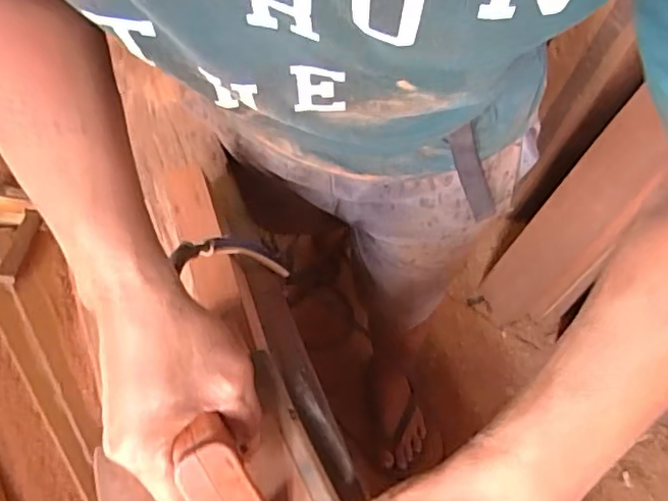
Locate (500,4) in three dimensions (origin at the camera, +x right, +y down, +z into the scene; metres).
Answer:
(0.075, -0.111, 0.260)

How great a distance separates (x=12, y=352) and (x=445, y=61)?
0.677m

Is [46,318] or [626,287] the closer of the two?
[626,287]

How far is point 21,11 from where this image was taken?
380 millimetres

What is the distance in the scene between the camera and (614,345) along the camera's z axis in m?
0.299

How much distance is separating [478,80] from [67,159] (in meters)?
0.253

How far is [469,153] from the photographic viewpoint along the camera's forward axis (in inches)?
22.21

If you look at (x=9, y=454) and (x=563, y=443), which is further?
(x=9, y=454)

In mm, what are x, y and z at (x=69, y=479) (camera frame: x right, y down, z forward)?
(-296, 259, 728)

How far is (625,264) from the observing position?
32.1 cm

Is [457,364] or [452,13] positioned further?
[457,364]

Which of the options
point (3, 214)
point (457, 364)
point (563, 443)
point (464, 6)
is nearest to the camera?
point (464, 6)

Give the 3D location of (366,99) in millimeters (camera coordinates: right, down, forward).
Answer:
(24, -105, 412)

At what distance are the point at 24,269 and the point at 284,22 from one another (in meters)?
0.647

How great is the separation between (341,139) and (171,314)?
191 mm

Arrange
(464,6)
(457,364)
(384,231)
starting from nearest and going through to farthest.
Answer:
(464,6)
(384,231)
(457,364)

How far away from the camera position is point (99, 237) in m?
0.366

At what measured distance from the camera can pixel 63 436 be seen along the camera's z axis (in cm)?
74.5

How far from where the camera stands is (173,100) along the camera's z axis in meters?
0.803

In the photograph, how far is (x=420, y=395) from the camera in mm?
1270

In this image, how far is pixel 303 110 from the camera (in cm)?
42.6

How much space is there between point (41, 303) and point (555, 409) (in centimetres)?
71.2
